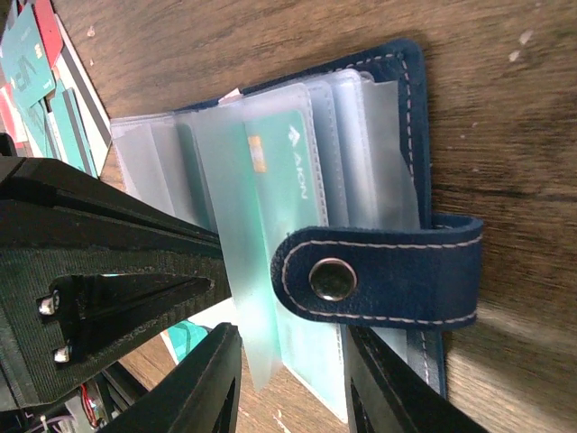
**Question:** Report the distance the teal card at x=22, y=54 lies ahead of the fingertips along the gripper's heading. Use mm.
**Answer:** 219 millimeters

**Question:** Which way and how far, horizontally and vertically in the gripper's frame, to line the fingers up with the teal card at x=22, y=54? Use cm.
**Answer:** 21 centimeters to the left; 7 centimeters up

